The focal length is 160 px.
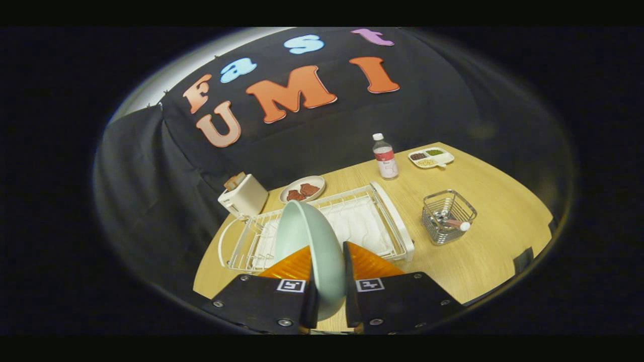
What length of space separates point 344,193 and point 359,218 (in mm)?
89

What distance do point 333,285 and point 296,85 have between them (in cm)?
77.5

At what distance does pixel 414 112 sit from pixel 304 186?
0.64 m

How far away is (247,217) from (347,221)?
1.373 ft

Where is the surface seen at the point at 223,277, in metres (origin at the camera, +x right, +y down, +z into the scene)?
(-0.353, 0.354, 0.401)

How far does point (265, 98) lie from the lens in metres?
0.61

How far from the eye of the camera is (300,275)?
0.09 m

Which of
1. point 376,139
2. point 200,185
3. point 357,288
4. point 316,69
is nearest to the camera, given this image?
point 357,288

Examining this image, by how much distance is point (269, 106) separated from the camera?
63.8 cm

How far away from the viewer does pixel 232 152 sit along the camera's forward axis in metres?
0.78

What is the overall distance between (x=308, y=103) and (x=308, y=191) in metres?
0.44

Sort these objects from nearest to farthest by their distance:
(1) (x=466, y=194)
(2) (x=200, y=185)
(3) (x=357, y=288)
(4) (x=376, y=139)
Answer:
(3) (x=357, y=288)
(1) (x=466, y=194)
(4) (x=376, y=139)
(2) (x=200, y=185)

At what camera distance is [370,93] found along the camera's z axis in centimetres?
58.1

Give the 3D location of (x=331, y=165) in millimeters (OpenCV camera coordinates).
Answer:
(29, -123, 794)

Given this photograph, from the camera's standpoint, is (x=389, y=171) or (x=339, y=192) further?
(x=339, y=192)

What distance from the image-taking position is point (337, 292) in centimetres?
8.8

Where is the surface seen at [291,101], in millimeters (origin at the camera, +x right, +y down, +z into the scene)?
(-152, -438, 625)

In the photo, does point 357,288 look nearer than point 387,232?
Yes

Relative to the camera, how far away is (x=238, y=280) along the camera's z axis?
0.222 feet

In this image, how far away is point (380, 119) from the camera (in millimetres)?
647

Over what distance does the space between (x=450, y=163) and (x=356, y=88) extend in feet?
1.66

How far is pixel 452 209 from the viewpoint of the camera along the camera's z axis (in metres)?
0.28

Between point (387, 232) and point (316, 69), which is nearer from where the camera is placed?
point (387, 232)
